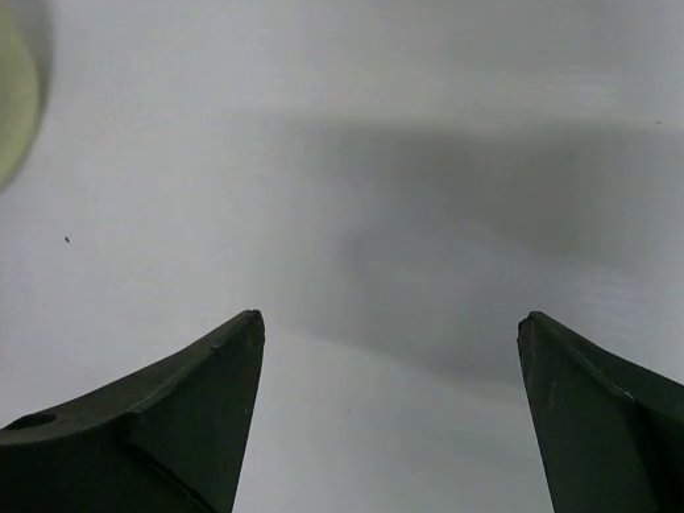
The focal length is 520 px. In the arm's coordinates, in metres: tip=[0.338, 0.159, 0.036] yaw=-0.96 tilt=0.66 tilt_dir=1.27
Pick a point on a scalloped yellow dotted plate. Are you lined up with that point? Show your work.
Scalloped yellow dotted plate: pixel (1, 67)
Going straight down, the gripper lands at: (448, 263)
Gap right in the image ≈ -0.230 m
Gap up in the image ≈ 0.067 m
Image right, in the arm's axes = (cos(yaw), sin(yaw)) = (cos(-0.96), sin(-0.96)) = (0.574, -0.819)
Image up, in the arm's axes = (-sin(yaw), cos(yaw)) = (0.819, 0.574)
Move = gap right · image right + gap up · image up = -0.230 · (0.574, -0.819) + 0.067 · (0.819, 0.574) = (-0.077, 0.227) m
Goal = tip + move = (0.338, 0.159) + (-0.077, 0.227) = (0.261, 0.386) m
Distance to move = √((-0.077)² + 0.227²) = 0.240 m
Lined up (within 0.02 m)? 0.240 ≥ 0.02, so no
